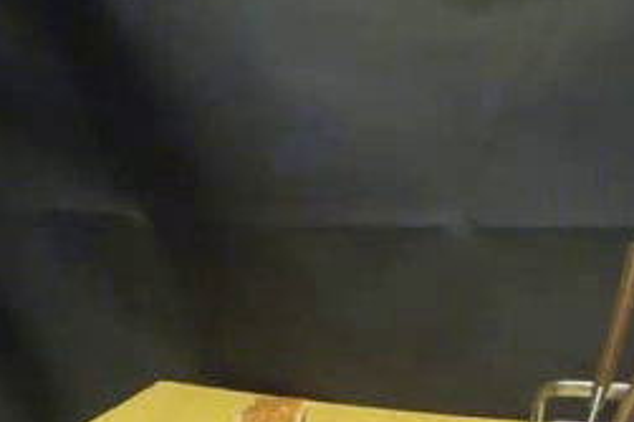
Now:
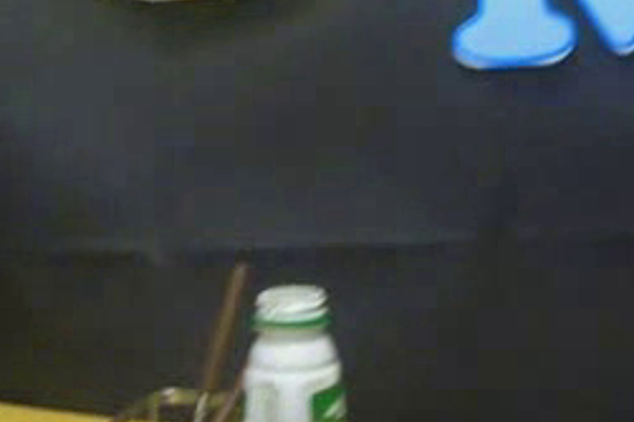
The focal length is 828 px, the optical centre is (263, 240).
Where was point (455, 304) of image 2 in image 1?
out of view
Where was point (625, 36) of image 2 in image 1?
out of view
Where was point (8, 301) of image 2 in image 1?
[273, 280]
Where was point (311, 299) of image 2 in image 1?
out of view
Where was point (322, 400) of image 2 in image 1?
out of view
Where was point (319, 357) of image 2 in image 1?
out of view
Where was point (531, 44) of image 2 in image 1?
out of view
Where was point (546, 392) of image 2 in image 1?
out of view
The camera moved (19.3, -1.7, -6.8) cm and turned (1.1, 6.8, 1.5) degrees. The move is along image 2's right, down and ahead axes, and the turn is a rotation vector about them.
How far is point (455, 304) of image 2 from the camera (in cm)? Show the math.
Same point in image 1: out of view, so can't triangulate
Depth by eye ≈ 75.5 cm
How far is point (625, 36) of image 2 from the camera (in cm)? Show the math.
Same point in image 1: out of view, so can't triangulate
Depth by eye ≈ 69.6 cm
